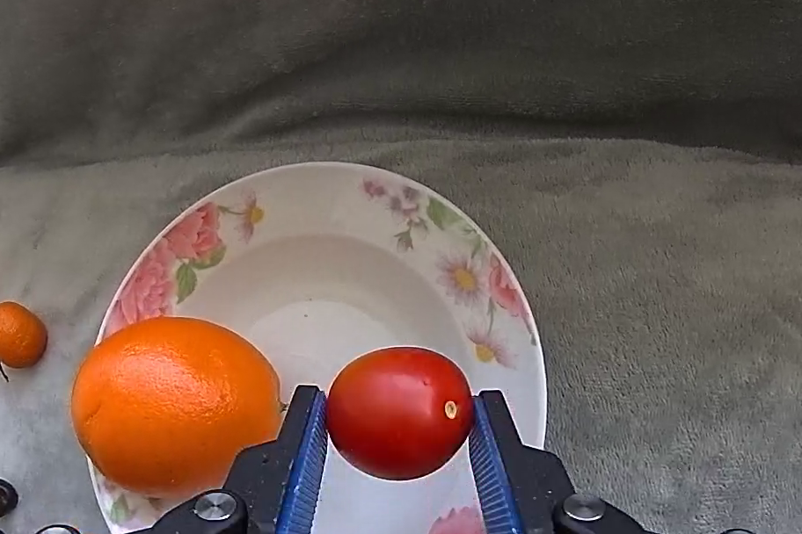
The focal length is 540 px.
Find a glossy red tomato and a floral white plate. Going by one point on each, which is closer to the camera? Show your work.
Glossy red tomato: pixel (400, 404), depth ≈ 10.8 cm
Floral white plate: pixel (323, 262), depth ≈ 20.9 cm
Compare the depths: 10.8 < 20.9
Closer: glossy red tomato
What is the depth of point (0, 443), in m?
0.237
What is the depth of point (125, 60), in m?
0.244
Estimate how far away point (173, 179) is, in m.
0.259
